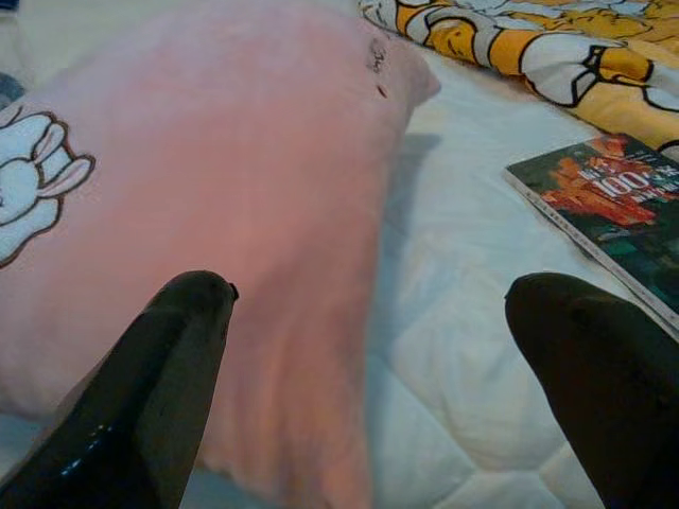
**Which lies at the greater depth: the book at [606, 202] or the surface at [419, 305]?**
The book at [606, 202] is further away.

**Say which is nearer to the lens: the surface at [524, 348] or the surface at [590, 370].**
Going with the surface at [590, 370].

**From the camera, how far is the surface at [218, 223]?**
The surface at [218, 223] sits about 175 mm away.

